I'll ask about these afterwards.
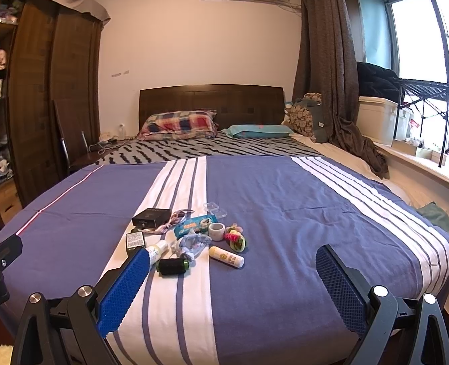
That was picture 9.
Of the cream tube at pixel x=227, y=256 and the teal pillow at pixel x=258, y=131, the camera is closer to the cream tube.
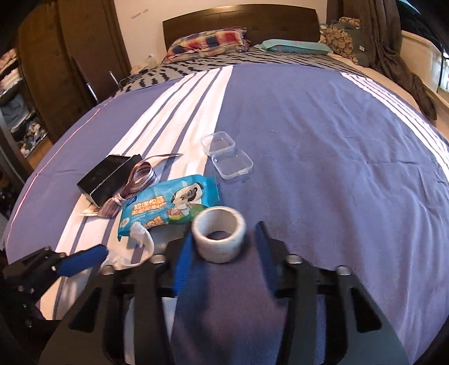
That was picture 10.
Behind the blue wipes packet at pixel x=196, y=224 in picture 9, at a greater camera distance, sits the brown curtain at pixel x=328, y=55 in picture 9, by 0.82 meters.
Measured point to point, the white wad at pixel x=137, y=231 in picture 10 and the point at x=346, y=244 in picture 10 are 0.16 meters apart.
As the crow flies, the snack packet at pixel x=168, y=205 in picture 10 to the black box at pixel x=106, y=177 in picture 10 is 0.10 meters.
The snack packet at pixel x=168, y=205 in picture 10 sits 0.13 meters from the camera.
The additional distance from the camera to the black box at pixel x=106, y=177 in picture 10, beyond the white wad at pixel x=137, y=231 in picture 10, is 0.05 meters.
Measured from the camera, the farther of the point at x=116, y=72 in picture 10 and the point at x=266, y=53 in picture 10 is the point at x=116, y=72 in picture 10.
